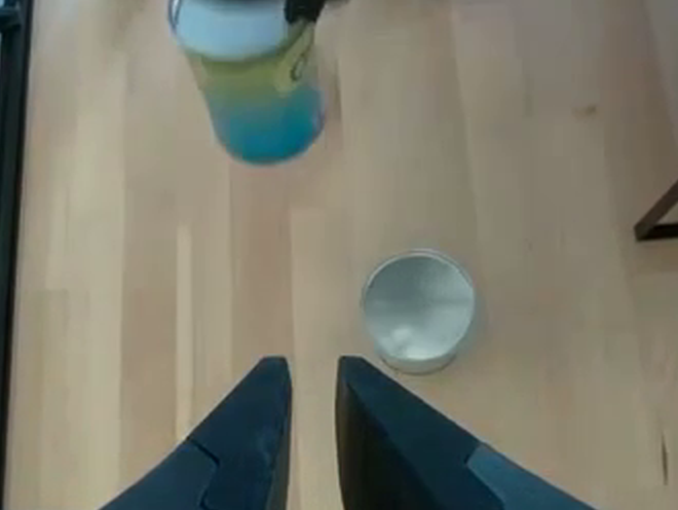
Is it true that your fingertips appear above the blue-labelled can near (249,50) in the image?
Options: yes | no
no
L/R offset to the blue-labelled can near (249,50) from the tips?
left 1.0 centimeters
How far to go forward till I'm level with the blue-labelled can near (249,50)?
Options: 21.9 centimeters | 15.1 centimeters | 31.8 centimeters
21.9 centimeters
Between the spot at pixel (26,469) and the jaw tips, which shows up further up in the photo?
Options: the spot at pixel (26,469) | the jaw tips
the jaw tips
